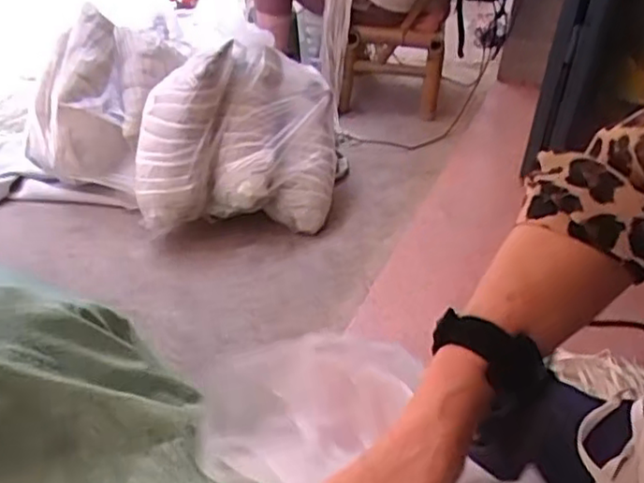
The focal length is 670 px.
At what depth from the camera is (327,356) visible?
459mm

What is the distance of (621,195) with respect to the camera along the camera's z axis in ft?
1.19

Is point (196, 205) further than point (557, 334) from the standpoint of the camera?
Yes

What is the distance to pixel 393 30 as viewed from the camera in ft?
6.61

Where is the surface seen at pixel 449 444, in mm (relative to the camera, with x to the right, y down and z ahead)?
(64, 102, 339)

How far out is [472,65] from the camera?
238.8cm

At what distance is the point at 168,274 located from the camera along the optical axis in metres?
1.33

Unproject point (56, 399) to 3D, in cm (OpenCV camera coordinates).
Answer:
(-29.1, 17.3, 73.3)

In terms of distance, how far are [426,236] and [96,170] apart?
0.76 metres

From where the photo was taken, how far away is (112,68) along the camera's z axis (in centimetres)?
153.5

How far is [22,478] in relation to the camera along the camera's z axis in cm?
71.0

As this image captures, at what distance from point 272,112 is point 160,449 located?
869 millimetres

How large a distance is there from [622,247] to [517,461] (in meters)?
0.14

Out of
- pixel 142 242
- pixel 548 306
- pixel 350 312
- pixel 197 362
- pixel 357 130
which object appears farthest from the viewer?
pixel 357 130

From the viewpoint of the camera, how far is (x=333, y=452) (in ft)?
1.45

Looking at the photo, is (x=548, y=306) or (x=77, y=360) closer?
(x=548, y=306)

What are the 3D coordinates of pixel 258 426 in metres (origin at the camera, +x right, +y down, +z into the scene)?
(-0.045, 0.131, 0.474)

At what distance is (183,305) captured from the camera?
48.65 inches

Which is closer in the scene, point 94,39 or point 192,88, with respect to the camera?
point 192,88

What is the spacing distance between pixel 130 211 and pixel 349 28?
0.78 meters

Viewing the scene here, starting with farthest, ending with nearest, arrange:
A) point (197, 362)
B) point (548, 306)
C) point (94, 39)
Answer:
point (94, 39) > point (197, 362) > point (548, 306)

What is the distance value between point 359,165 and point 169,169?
0.58 meters

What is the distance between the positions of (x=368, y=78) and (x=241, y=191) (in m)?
0.94
